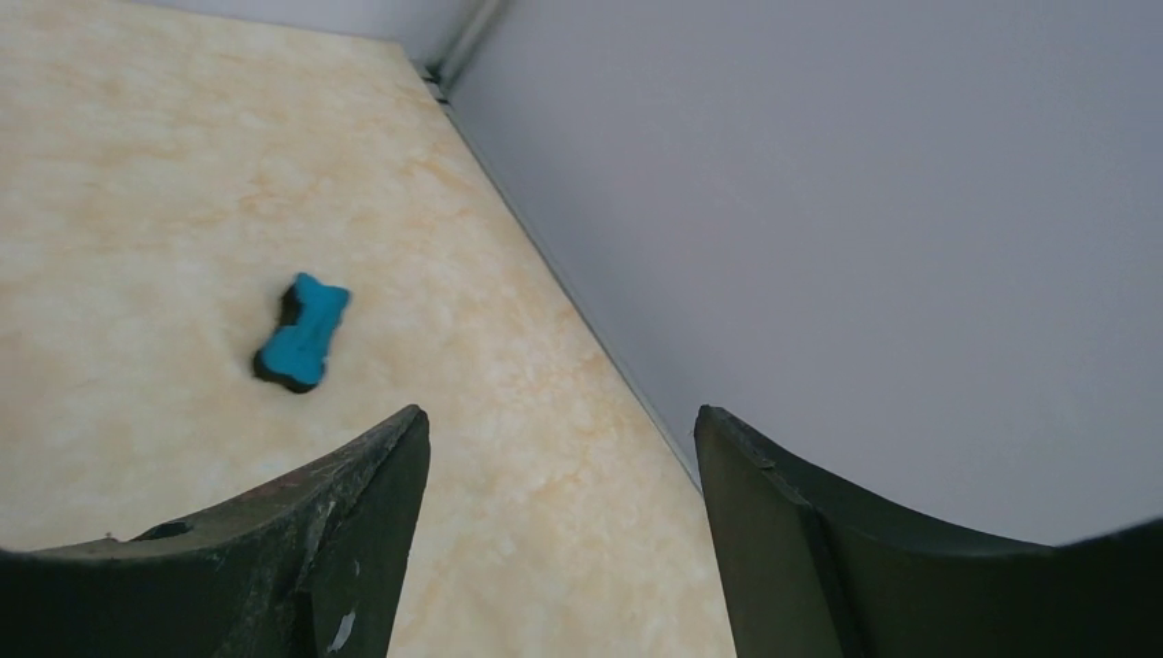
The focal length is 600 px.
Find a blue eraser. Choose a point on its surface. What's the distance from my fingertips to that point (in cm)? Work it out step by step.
Where the fingertips would meet: at (566, 415), depth: about 14.9 cm
Blue eraser: at (288, 363), depth: about 33.5 cm
Forward = object depth - fingertip depth = 33.5 - 14.9 = 18.6 cm
Right of the fingertips: about -16.3 cm
Down from the fingertips: about -0.3 cm
Distance = sqrt(forward^2 + right^2 + down^2) = sqrt(18.6^2 + (-16.3)^2 + (-0.3)^2) = 24.7 cm
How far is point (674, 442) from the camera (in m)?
0.57
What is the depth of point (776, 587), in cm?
9.3
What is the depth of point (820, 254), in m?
0.50
